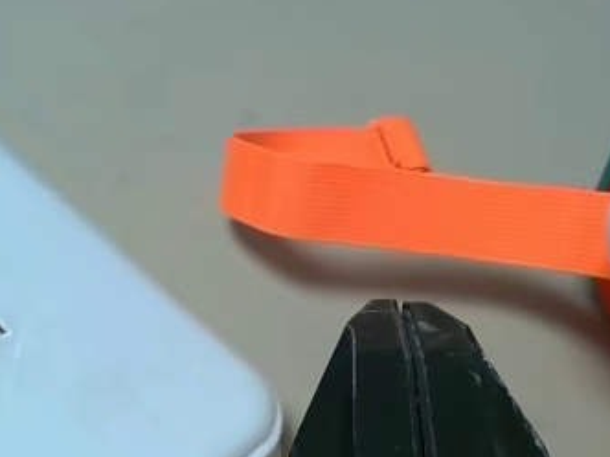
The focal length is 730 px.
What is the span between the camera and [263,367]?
0.731 feet

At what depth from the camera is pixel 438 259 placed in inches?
10.46

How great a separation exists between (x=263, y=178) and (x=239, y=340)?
0.170ft

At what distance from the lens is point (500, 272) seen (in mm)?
264

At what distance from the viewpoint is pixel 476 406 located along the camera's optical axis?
0.284ft

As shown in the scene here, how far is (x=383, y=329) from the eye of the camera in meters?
0.10

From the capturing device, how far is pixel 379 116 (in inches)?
12.70

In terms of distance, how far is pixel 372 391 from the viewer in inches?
3.51

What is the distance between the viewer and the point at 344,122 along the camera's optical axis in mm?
318

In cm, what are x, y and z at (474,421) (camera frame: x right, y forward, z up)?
(2.0, 8.4, -2.3)

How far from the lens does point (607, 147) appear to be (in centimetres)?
31.8

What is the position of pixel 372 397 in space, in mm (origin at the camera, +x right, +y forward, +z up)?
(8, 88, -21)

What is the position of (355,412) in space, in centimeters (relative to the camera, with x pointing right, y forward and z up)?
(0.6, 8.6, -2.2)
